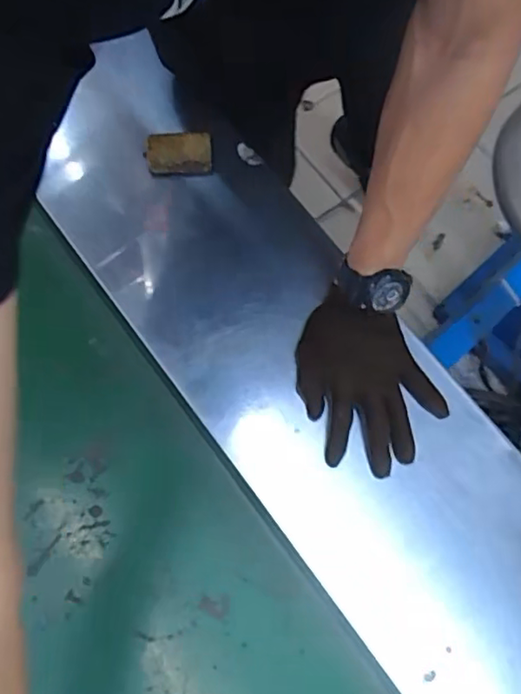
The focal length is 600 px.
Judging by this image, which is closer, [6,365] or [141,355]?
[6,365]

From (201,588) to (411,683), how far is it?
20.0 centimetres

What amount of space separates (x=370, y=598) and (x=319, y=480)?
11.1cm

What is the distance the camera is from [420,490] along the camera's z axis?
0.562 m

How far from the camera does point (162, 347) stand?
584mm

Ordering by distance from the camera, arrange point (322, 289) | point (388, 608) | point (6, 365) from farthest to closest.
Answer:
point (322, 289) → point (388, 608) → point (6, 365)

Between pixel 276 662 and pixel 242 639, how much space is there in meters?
0.035

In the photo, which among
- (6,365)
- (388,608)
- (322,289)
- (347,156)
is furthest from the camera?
(347,156)

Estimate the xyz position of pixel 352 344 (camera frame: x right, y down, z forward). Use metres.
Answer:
(0.088, -0.002, 0.571)

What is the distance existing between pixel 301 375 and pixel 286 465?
3.48 inches

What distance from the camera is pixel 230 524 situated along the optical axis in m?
0.579

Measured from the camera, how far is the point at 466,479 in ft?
1.862

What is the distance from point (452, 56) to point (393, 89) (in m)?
0.052

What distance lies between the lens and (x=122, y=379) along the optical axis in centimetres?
62.3

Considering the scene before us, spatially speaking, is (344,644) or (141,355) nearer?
(344,644)

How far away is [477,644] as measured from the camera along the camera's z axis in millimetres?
518

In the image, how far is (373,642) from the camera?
0.521 metres

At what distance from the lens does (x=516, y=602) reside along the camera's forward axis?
0.533 metres

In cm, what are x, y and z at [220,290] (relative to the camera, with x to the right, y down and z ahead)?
(-4.2, -5.9, 62.5)

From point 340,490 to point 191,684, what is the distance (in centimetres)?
21.5

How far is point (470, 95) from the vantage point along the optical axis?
1.301 ft

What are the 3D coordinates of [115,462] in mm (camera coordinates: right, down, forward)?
(-144, 115, 594)
